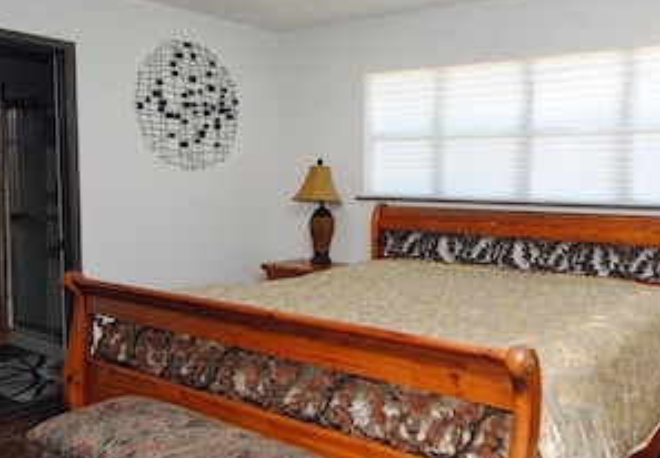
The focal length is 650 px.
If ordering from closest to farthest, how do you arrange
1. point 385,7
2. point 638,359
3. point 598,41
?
point 638,359 → point 598,41 → point 385,7

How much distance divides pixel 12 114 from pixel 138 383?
3.55 metres

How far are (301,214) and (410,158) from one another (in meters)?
1.09

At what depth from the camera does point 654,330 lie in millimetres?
2627

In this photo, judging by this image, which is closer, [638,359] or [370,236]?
[638,359]

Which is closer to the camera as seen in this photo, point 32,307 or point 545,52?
point 545,52

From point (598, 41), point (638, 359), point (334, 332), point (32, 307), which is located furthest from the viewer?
point (32, 307)

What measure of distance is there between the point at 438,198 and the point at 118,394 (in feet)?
8.17

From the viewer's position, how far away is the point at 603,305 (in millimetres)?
2774

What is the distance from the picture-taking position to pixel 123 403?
2.47m

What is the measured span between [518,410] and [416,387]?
34 centimetres

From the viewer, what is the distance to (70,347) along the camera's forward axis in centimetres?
298

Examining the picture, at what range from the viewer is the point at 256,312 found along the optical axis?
222 centimetres

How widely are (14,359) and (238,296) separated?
3018mm

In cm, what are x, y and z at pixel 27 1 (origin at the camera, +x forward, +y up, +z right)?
(384, 129, -169)

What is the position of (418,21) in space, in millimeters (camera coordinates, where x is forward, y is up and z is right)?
(4447, 1435, 626)

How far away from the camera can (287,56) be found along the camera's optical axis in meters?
5.27

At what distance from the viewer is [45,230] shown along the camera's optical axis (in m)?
5.37

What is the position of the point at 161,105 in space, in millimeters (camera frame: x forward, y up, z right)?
(4525, 838, -1124)

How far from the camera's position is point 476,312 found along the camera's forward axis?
8.96 feet

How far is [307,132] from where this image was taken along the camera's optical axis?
17.0ft

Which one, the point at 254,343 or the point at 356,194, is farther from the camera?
the point at 356,194

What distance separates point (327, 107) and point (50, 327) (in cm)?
275
